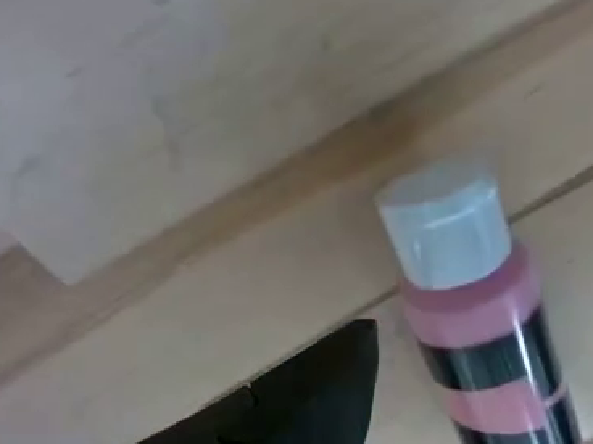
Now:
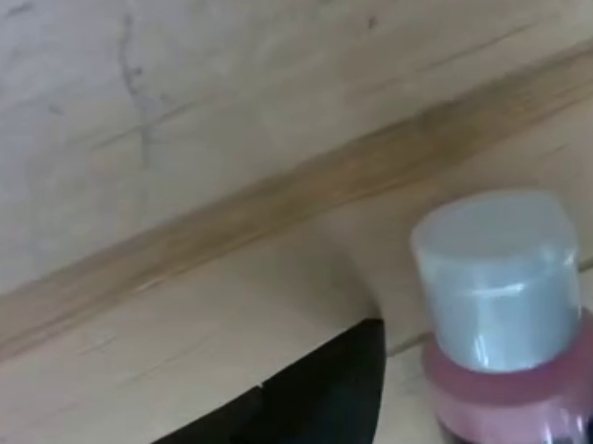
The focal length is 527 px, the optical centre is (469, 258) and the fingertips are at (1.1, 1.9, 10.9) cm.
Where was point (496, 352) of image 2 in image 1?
[449, 271]
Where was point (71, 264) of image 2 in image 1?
[126, 253]
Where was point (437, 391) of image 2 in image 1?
[411, 309]
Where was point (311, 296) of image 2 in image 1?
[308, 267]
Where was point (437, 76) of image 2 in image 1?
[380, 79]
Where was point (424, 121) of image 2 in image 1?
[373, 115]
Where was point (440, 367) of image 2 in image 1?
[410, 293]
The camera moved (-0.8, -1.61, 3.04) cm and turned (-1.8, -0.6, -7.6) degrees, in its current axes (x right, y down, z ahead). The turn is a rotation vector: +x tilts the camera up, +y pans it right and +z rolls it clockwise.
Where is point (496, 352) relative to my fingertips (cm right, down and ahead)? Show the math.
Same point in image 1: (449, 271)
Lens distortion: small
Corrected for the turn = (449, 271) rotated by (1.8, 0.6, 7.6) degrees = (454, 252)
Parallax in y = 252 − 352 = -100 px
Pixels from centre = 252 − 258 = -6 px
Depth = (focal length × move down − pixels from centre × move ahead) ÷ parallax = (527 × (-1.61) − (-6) × 3.04) ÷ (-100) = (-848.47 − (-18.24)) ÷ (-100) = -830.23 ÷ (-100) = 8.3 cm
Right of the camera = (x − centre x) × depth ÷ focal length = (496 − 469) × 8.3 ÷ 527 = 0.4 cm
Down from the camera = (y − centre y) × depth ÷ focal length = (352 − 258) × 8.3 ÷ 527 = 1.5 cm
Offset = (right, down, depth) − fingertips = (0.4, 1.5, 8.3) − (1.1, 1.9, 10.9) = (-0.7, -0.4, -2.6) cm
Is that point where the fingertips would close? maybe
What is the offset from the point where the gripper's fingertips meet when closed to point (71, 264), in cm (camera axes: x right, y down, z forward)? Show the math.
Same point in image 1: (126, 253)
Lens distortion: small
Corrected for the turn = (126, 253) rotated by (1.8, 0.6, 7.6) degrees = (138, 192)
Parallax in y = 192 − 264 = -72 px
Pixels from centre = 192 − 258 = -66 px
Depth = (focal length × move down − pixels from centre × move ahead) ÷ parallax = (527 × (-1.61) − (-66) × 3.04) ÷ (-72) = (-848.47 − (-200.64)) ÷ (-72) = -647.83 ÷ (-72) = 9.0 cm
Right of the camera = (x − centre x) × depth ÷ focal length = (71 − 469) × 9.0 ÷ 527 = -6.8 cm
Down from the camera = (y − centre y) × depth ÷ focal length = (264 − 258) × 9.0 ÷ 527 = 0.1 cm
Offset = (right, down, depth) − fingertips = (-6.8, 0.1, 9.0) − (1.1, 1.9, 10.9) = (-7.9, -1.8, -1.9) cm
Is that point where the fingertips would close? no
